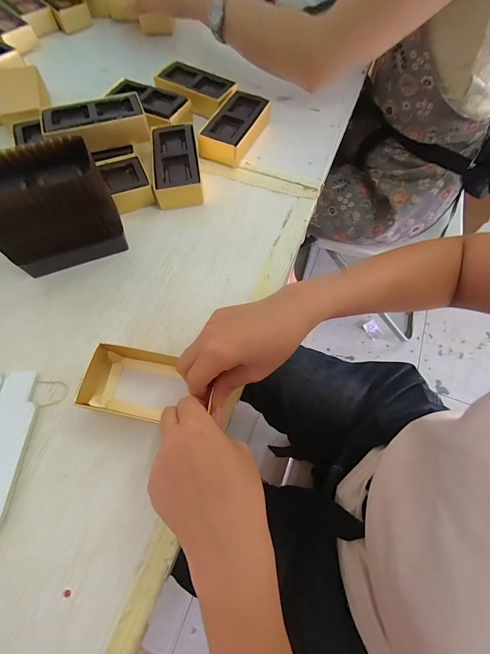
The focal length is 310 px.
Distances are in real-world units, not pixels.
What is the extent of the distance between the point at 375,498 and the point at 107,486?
0.27 metres

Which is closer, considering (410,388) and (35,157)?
(35,157)

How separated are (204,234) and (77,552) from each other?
321 mm

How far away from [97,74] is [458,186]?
2.329 feet

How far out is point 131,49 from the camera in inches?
22.31

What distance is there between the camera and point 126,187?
0.37 meters

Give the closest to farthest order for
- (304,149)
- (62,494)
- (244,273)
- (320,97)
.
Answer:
(62,494), (244,273), (304,149), (320,97)

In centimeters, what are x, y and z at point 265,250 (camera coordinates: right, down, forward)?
(2.4, -9.0, 35.9)

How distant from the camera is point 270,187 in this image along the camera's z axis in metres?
0.40

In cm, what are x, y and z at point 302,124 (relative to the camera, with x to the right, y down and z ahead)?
(8.5, -29.8, 45.0)

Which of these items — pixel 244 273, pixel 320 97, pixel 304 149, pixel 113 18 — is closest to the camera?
pixel 244 273

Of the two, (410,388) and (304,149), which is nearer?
(304,149)

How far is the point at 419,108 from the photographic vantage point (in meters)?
0.52

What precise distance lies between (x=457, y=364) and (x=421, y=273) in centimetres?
99.3

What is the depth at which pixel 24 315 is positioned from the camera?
12.46 inches

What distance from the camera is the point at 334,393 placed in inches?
18.77

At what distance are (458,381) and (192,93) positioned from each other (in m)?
1.12

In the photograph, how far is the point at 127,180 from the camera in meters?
0.37

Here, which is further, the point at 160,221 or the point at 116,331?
the point at 160,221

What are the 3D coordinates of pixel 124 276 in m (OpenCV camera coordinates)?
(-0.133, -0.055, 0.339)

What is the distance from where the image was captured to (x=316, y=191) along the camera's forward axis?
0.39 m

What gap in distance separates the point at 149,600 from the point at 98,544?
56 mm

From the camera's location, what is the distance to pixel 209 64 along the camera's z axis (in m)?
0.52
